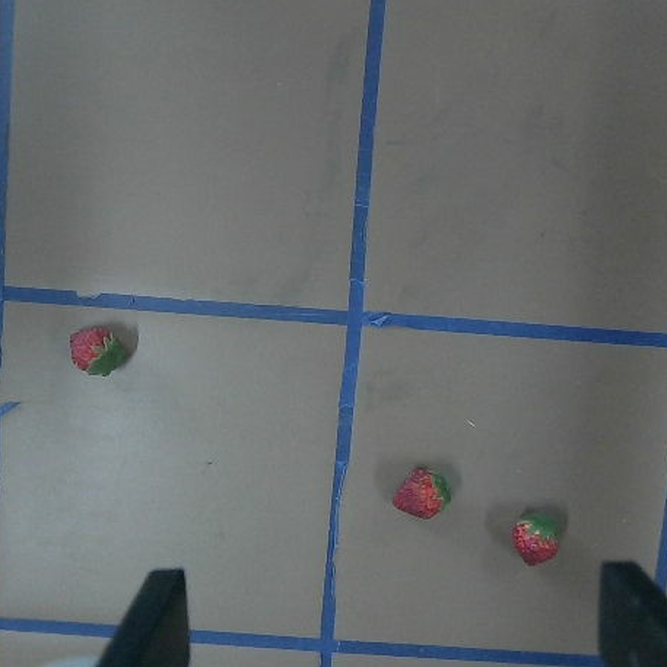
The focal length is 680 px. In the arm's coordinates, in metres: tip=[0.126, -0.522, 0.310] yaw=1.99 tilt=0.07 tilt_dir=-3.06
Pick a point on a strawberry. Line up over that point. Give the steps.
Strawberry: at (421, 496)
Spot straight below the gripper: (350, 403)
Error right in the picture: about 0.045 m
Error up in the picture: about -0.061 m
Picture right, in the arm's axes = (cos(yaw), sin(yaw)) = (cos(1.99), sin(1.99)) = (-0.407, 0.913)
Picture up, in the arm's axes = (-sin(yaw), cos(yaw)) = (-0.913, -0.407)
Move = error right * picture right + error up * picture up = 0.045 * (-0.407, 0.913) + (-0.061) * (-0.913, -0.407) = (0.037, 0.066) m
Target = tip + move = (0.126, -0.522) + (0.037, 0.066) = (0.163, -0.456) m
Distance to move = sqrt(0.037^2 + 0.066^2) = 0.076 m
Lined up already (within 0.02 m)? 0.076 >= 0.02, so no
